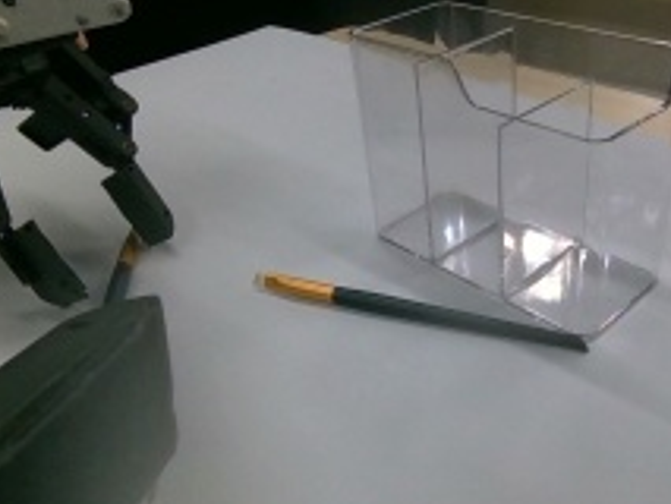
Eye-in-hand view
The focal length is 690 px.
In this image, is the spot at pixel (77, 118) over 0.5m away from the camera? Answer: no
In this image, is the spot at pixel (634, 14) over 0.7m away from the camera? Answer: yes
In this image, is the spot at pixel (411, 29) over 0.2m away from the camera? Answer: yes
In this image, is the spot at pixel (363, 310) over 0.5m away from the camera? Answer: no
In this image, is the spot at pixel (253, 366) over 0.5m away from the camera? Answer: no
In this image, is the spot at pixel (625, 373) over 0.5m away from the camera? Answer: no
